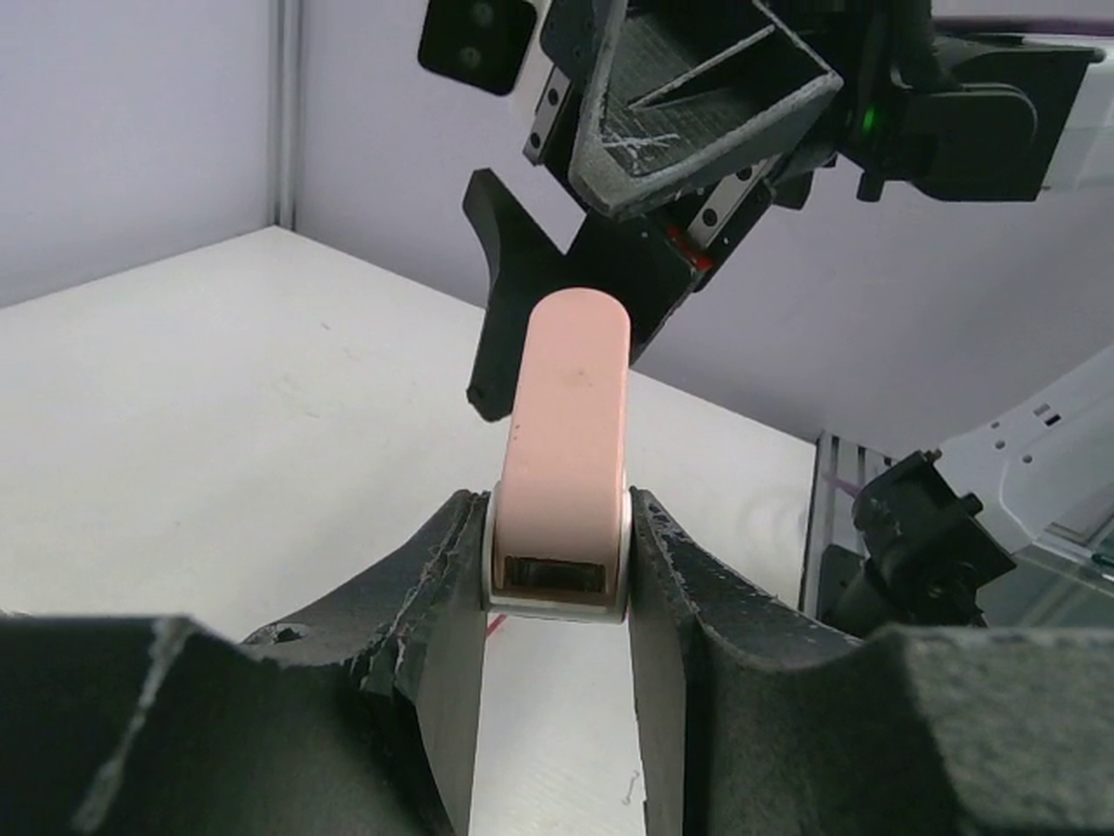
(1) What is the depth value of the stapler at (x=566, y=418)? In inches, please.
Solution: Roughly 5.1 in.
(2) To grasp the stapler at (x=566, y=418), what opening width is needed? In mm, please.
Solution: Roughly 22 mm.
